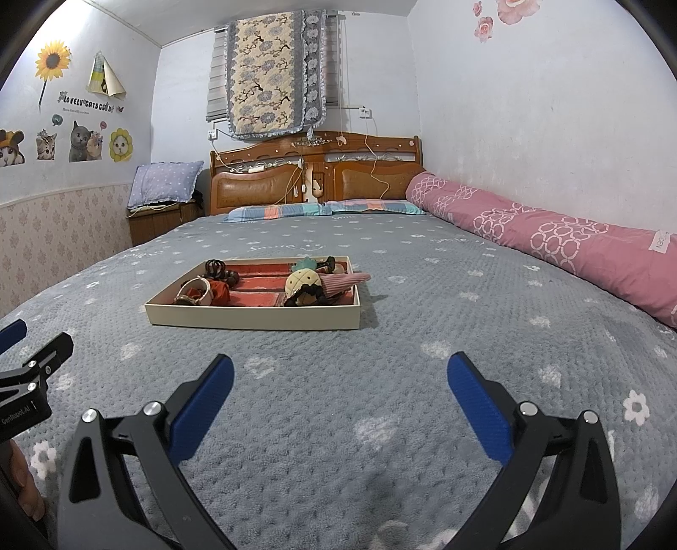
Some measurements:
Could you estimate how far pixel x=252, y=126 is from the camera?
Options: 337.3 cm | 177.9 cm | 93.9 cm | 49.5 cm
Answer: 177.9 cm
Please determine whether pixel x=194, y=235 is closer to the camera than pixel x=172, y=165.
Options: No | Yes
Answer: Yes
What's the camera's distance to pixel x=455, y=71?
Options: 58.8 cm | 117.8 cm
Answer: 117.8 cm
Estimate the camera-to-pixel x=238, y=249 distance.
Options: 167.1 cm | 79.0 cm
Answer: 79.0 cm
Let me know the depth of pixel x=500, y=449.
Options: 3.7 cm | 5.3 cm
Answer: 5.3 cm
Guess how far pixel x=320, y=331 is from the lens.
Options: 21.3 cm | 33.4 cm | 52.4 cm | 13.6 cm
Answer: 33.4 cm
